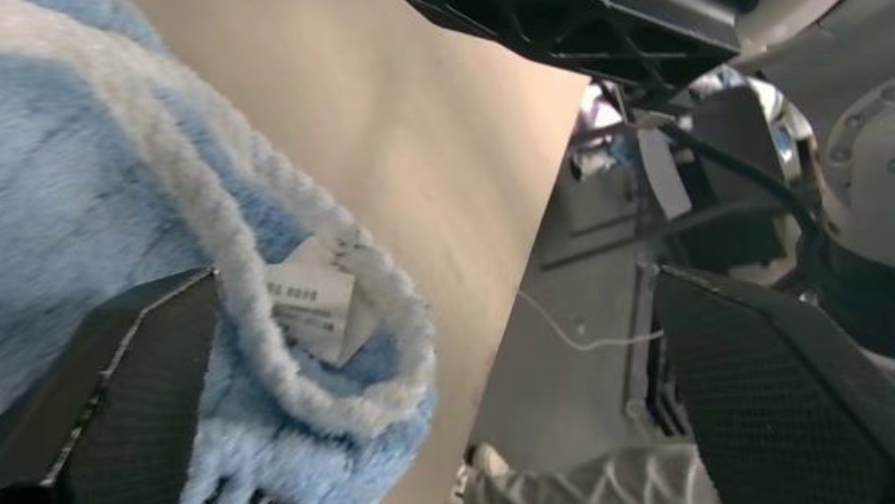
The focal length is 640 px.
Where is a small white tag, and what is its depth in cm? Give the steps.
Pixel: (309, 293)
Endpoints: (300, 346), (312, 266)
Span in the image = √((312 − 300)² + (346 − 266)²) = 81 px
Real span ≈ 1.6 cm
Depth = focal length × real span ÷ span in the image = 640 × 1.6 ÷ 81 = 12.6 cm
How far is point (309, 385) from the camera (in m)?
0.108
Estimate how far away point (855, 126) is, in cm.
16.8
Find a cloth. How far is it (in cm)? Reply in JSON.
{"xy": [55, 166], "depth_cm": 9.9}
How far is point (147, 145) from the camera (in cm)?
11.0
